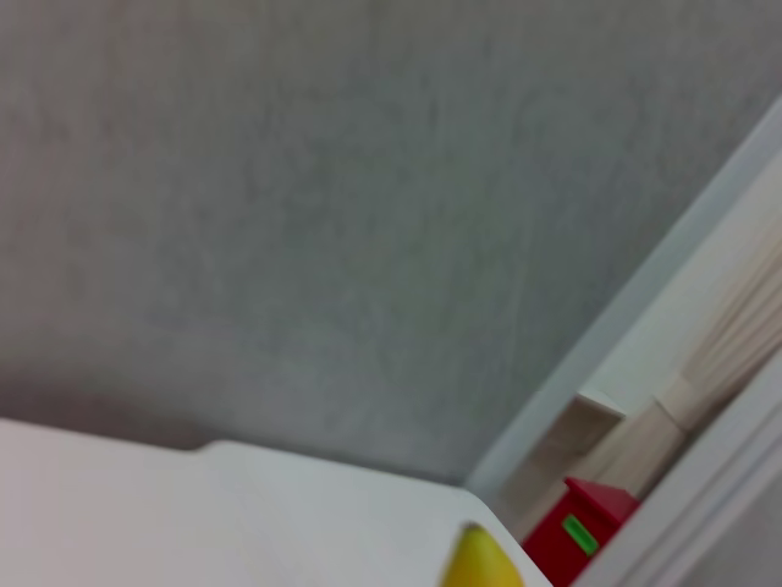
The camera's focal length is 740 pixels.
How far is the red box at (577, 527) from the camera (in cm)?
120.1
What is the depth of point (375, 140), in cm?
50.5
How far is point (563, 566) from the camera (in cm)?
126.1
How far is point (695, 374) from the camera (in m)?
1.497
